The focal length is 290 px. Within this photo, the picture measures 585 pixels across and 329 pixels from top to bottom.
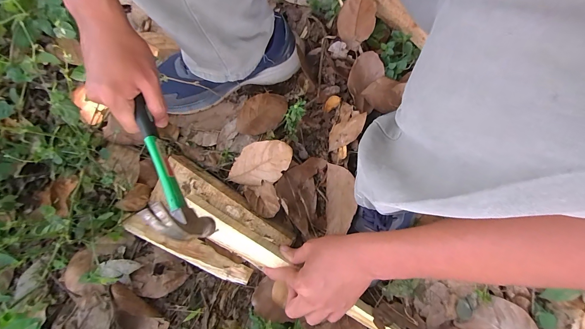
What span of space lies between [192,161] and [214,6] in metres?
0.244

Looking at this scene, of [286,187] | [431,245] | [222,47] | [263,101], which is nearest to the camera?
[431,245]

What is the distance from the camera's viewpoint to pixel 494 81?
4.09 inches

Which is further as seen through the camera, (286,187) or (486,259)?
(286,187)

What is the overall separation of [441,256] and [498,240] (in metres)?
0.049

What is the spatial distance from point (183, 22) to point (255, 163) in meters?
0.214

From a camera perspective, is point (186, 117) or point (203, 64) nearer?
point (203, 64)

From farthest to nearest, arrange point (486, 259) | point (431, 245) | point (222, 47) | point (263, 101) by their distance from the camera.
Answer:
point (263, 101) → point (222, 47) → point (431, 245) → point (486, 259)

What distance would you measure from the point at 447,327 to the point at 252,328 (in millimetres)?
278

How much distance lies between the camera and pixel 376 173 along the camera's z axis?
0.933 ft

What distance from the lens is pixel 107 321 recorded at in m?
0.416

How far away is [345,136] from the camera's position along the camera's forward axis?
0.481m

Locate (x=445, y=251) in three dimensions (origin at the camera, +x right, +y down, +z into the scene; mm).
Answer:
(137, 79, 262)

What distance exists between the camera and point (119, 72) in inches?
12.27

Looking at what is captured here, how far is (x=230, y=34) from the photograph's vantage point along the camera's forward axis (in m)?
0.402

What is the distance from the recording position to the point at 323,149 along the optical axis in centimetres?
50.3

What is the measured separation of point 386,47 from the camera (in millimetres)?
508

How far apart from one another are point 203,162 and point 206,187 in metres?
0.060

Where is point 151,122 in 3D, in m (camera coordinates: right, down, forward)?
(-0.166, -0.049, 0.344)

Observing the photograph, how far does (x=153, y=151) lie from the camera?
0.328 meters

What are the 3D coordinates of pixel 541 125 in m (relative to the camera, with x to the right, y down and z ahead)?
(0.080, -0.012, 0.093)

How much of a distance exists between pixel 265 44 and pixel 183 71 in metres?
0.151
